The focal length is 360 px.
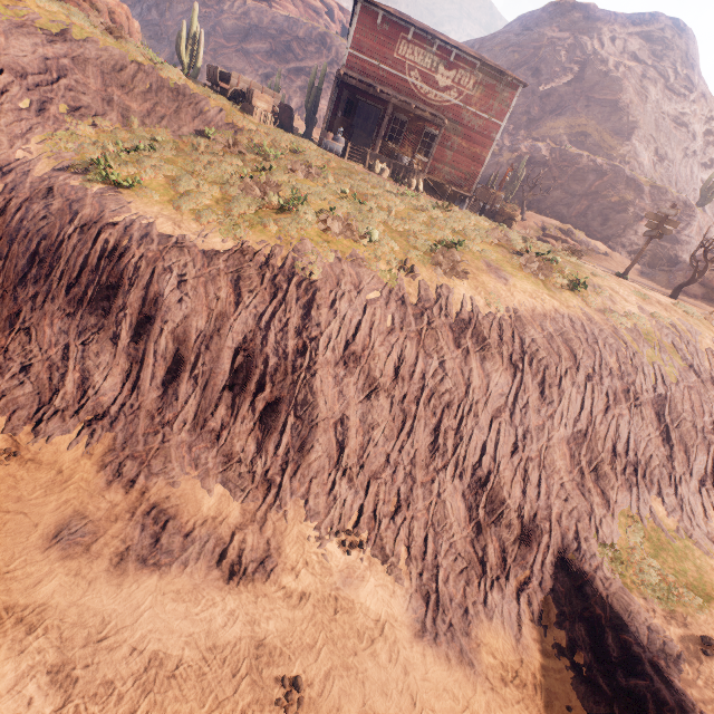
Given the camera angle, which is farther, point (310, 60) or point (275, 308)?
point (310, 60)

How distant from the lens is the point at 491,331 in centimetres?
1005

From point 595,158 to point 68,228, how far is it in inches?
1645

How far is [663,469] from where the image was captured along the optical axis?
10266 mm

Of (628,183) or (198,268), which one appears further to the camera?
(628,183)

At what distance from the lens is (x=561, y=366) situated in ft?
33.6

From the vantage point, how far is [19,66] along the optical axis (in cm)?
1082

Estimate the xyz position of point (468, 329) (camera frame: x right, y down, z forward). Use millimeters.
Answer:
(3056, -752, 9828)

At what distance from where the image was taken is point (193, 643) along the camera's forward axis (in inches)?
234

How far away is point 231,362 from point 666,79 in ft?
211

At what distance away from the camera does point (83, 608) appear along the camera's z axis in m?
5.82

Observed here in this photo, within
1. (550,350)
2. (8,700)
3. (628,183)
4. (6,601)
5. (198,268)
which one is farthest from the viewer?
(628,183)

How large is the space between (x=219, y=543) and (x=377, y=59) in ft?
78.2

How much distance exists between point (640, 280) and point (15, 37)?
31380 millimetres

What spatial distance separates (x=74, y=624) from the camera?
18.5ft

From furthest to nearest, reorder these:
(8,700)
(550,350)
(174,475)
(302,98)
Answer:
(302,98) → (550,350) → (174,475) → (8,700)

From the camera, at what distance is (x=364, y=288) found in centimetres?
959

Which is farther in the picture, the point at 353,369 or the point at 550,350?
the point at 550,350

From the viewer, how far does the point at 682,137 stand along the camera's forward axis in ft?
144

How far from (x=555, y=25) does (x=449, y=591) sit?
71.7 metres

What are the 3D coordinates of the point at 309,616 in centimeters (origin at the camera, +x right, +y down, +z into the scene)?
(-91, 499, 687)

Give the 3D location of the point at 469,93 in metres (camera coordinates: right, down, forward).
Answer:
(6.46, -15.21, 20.58)

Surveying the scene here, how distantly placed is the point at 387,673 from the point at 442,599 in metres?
1.97
